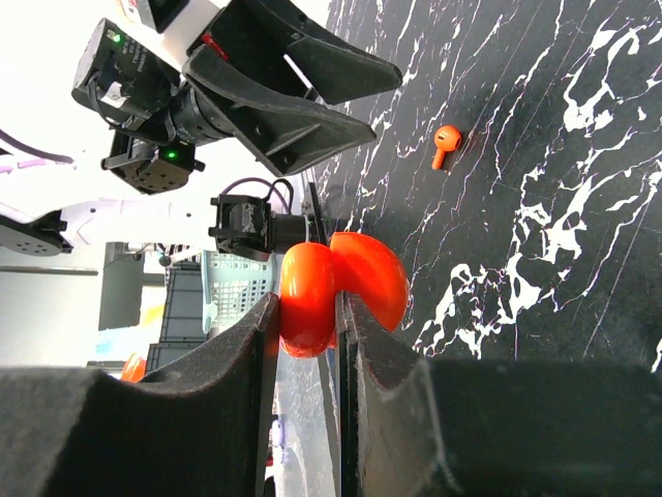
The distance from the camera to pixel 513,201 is 207 millimetres.
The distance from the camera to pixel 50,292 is 3218 millimetres.
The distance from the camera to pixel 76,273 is 3313 millimetres.
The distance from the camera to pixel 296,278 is 138 millimetres.
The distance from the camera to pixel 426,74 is 307 millimetres.
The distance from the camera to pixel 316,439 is 547 millimetres.
